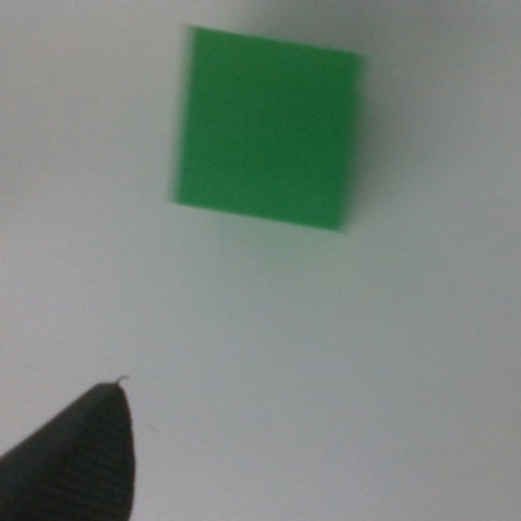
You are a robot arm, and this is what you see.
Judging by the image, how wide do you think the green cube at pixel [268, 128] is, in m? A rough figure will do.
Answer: Something like 0.05 meters.
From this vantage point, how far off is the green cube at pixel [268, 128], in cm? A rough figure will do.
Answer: The green cube at pixel [268, 128] sits about 19 centimeters away.
